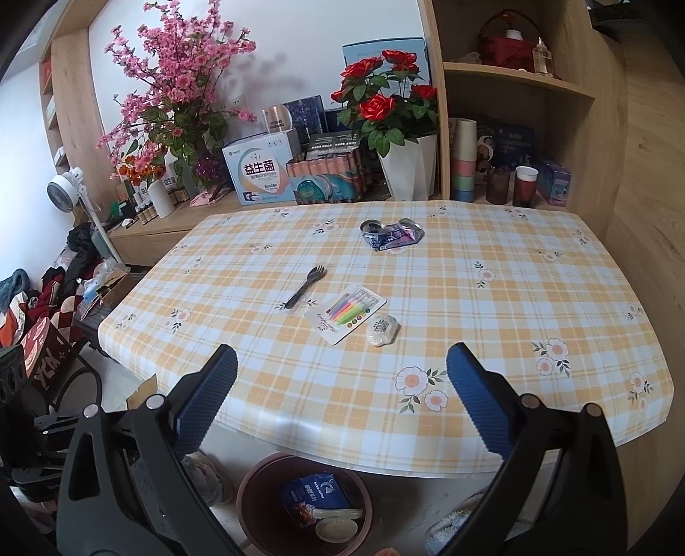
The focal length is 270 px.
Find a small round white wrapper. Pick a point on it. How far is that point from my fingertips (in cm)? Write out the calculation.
Where the fingertips would meet: pixel (345, 347), depth ~ 12.9 cm
Small round white wrapper: pixel (381, 332), depth ~ 33.6 cm
Ahead = object depth - fingertip depth = 33.6 - 12.9 = 20.7 cm
Right of the fingertips ~ 4.9 cm
Down from the fingertips ~ 3.9 cm
Straight-line distance = sqrt(ahead**2 + right**2 + down**2) = sqrt(20.7**2 + 4.9**2 + 3.9**2) = 21.6 cm
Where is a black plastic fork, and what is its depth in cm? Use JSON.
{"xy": [306, 287], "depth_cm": 45.0}
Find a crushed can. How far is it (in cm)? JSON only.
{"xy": [392, 234], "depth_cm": 51.9}
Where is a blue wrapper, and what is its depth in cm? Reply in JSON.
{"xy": [311, 492], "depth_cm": 45.1}
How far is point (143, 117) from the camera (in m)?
0.706
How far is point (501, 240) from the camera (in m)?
0.468
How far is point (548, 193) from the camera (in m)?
0.594
